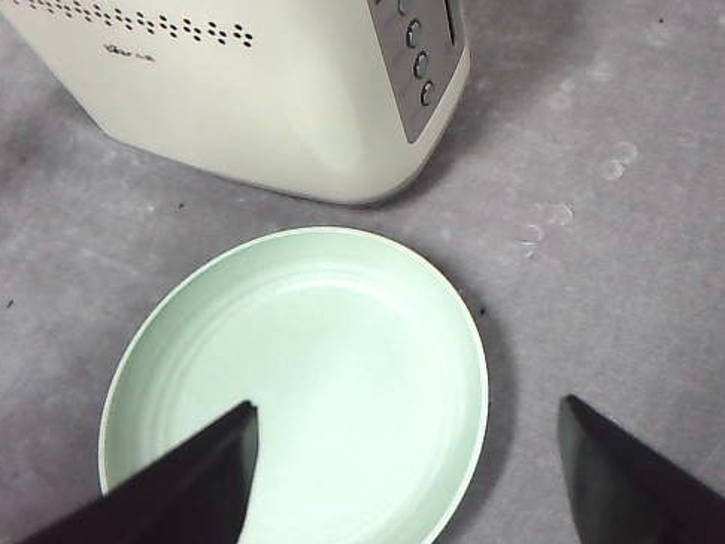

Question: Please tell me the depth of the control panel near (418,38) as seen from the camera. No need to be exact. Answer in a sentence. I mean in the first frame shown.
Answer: In camera coordinates, the control panel near (418,38) has a depth of 13 in.

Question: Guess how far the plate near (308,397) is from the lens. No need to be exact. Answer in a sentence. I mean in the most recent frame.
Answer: In camera coordinates, the plate near (308,397) has a depth of 14 in.

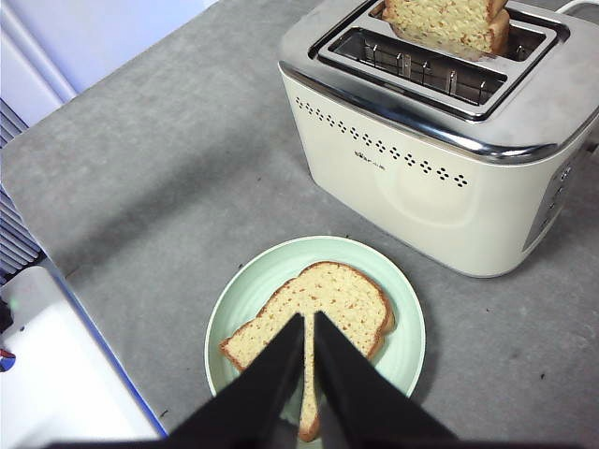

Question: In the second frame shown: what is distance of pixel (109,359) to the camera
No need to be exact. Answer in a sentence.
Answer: The distance from the camera to pixel (109,359) is 21 in.

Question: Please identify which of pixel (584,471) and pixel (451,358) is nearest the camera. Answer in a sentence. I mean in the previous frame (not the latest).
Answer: Between pixel (451,358) and pixel (584,471), the nearer to the camera turns out to be pixel (584,471).

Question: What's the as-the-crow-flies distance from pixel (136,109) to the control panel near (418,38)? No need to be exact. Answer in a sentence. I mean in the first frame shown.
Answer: The direct distance between pixel (136,109) and the control panel near (418,38) works out to 7 in.

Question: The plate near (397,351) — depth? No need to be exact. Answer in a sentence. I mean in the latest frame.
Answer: The camera is separated from the plate near (397,351) by 15 in.

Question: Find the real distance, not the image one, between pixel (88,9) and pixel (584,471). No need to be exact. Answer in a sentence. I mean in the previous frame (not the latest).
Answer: Pixel (88,9) and pixel (584,471) are 13 in apart.

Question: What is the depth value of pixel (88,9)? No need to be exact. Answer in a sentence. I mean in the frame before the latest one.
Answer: Looking through the camera, pixel (88,9) is about 13 in away.

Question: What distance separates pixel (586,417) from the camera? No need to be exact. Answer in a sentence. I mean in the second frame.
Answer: Pixel (586,417) sits 13 in from the camera.

